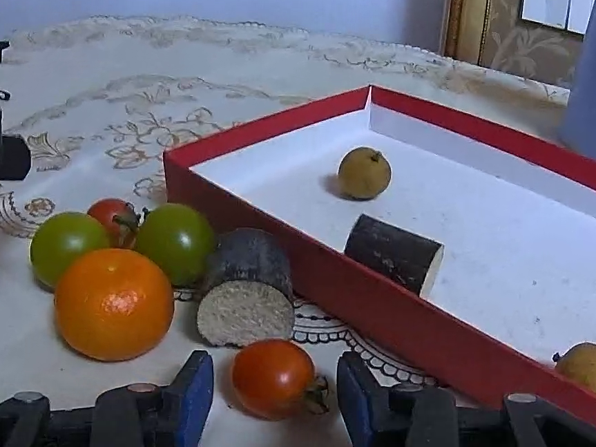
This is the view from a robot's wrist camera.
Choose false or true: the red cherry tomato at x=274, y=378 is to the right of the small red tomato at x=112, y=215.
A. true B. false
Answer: A.
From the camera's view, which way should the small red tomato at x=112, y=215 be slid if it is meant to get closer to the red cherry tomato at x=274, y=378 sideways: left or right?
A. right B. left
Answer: A.
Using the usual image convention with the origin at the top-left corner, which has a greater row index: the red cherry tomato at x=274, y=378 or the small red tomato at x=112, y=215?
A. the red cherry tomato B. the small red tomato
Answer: A.
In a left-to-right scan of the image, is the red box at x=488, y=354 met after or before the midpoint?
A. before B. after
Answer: B.
